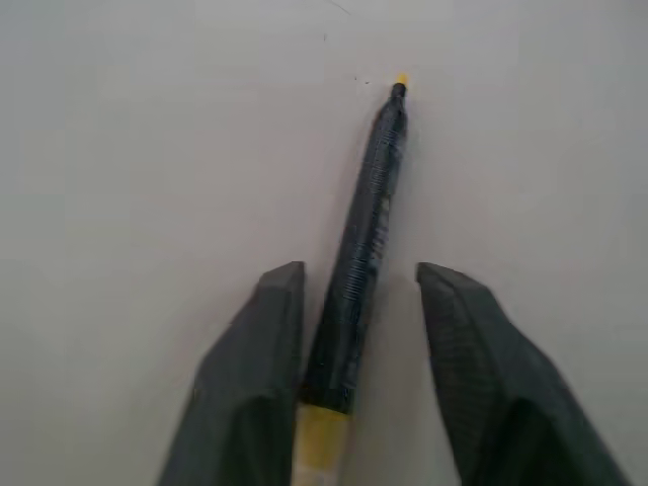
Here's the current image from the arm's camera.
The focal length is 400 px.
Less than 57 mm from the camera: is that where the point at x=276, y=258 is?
no
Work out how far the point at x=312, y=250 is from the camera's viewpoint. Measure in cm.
It's roughly 10.9 cm from the lens.
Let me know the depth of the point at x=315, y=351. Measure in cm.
I'd estimate 8.9 cm.
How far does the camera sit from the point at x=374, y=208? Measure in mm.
98 mm, roughly.
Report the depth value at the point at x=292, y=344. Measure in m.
About 0.068 m from the camera.
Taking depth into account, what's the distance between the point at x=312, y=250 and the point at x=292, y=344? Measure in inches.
It's about 1.7 in.
